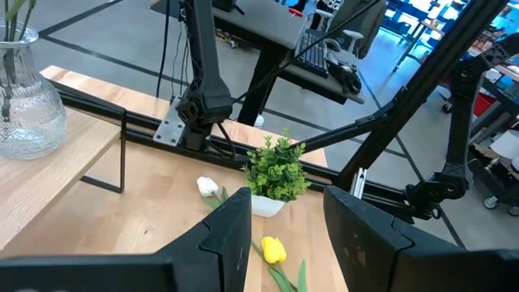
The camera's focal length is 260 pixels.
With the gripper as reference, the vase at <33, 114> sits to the left.
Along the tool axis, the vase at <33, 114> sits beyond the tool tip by 16.5 cm.
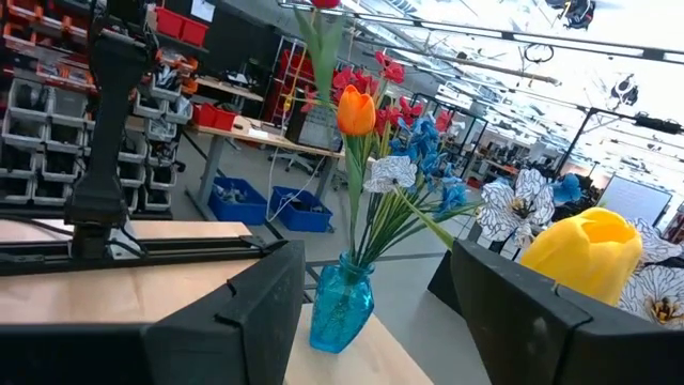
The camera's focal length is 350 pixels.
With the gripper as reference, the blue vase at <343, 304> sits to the left.
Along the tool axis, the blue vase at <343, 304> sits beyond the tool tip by 24.9 cm.
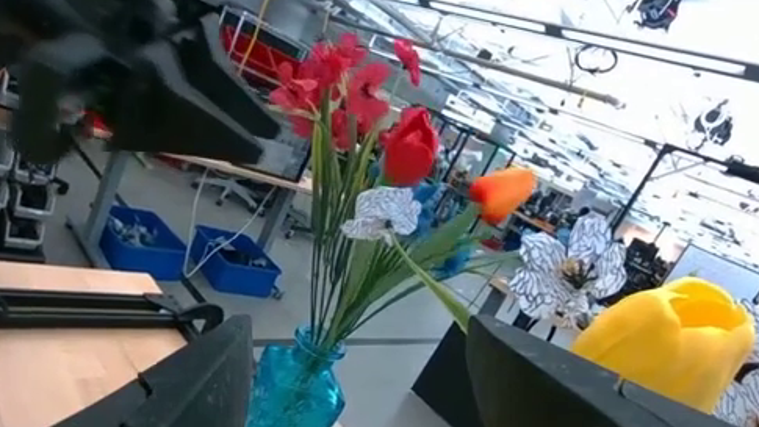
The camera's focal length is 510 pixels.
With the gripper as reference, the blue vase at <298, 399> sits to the left.
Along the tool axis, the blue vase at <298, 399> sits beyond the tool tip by 25.1 cm.
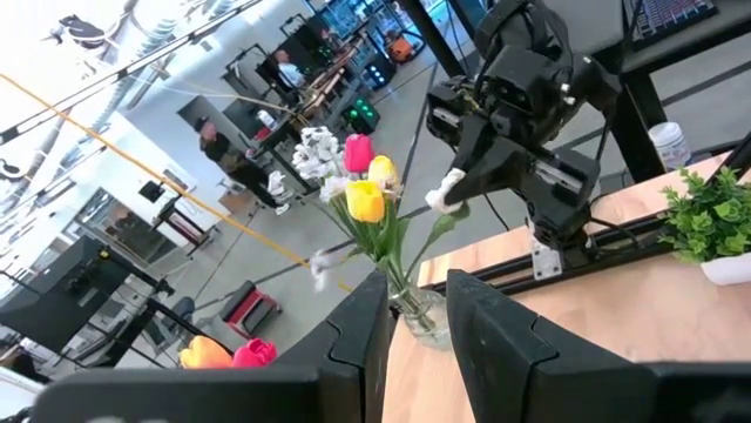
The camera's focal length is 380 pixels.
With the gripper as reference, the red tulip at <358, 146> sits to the left.
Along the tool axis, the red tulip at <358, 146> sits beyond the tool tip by 31.0 cm.
